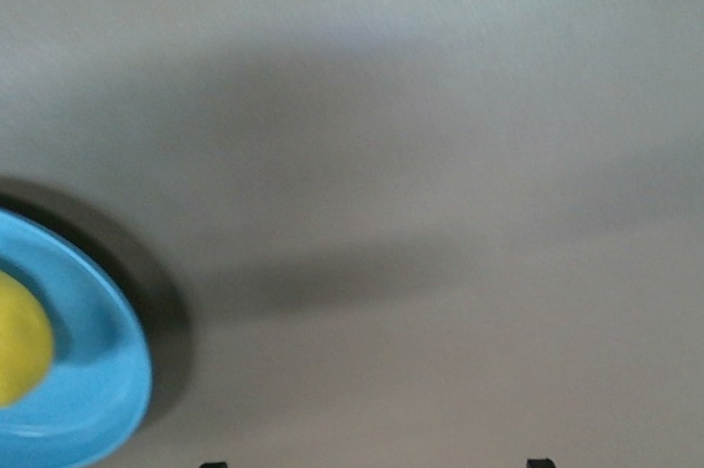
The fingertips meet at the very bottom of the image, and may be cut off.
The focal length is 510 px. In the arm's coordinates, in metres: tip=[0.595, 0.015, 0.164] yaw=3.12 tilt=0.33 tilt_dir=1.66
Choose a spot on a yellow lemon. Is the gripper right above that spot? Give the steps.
Yellow lemon: pixel (24, 339)
Where the gripper would land: (382, 263)
Gap right in the picture ≈ -0.199 m
Gap up in the picture ≈ -0.021 m
Picture right, in the arm's axes = (cos(yaw), sin(yaw)) = (cos(3.12), sin(3.12)) = (-1.000, 0.022)
Picture up, in the arm's axes = (-sin(yaw), cos(yaw)) = (-0.022, -1.000)
Move = gap right * picture right + gap up * picture up = -0.199 * (-1.000, 0.022) + (-0.021) * (-0.022, -1.000) = (0.199, 0.017) m
Goal = tip + move = (0.595, 0.015) + (0.199, 0.017) = (0.794, 0.032) m
Distance to move = sqrt(0.199^2 + 0.017^2) = 0.200 m
Lined up (within 0.02 m)? 0.200 >= 0.02, so no
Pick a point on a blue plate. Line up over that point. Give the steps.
Blue plate: pixel (87, 406)
Where the gripper would land: (382, 263)
Gap right in the picture ≈ -0.203 m
Gap up in the picture ≈ -0.096 m
Picture right, in the arm's axes = (cos(yaw), sin(yaw)) = (cos(3.12), sin(3.12)) = (-1.000, 0.022)
Picture up, in the arm's axes = (-sin(yaw), cos(yaw)) = (-0.022, -1.000)
Move = gap right * picture right + gap up * picture up = -0.203 * (-1.000, 0.022) + (-0.096) * (-0.022, -1.000) = (0.205, 0.092) m
Goal = tip + move = (0.595, 0.015) + (0.205, 0.092) = (0.800, 0.107) m
Distance to move = sqrt(0.205^2 + 0.092^2) = 0.225 m
Lined up to begin with (within 0.02 m)? 0.225 >= 0.02, so no
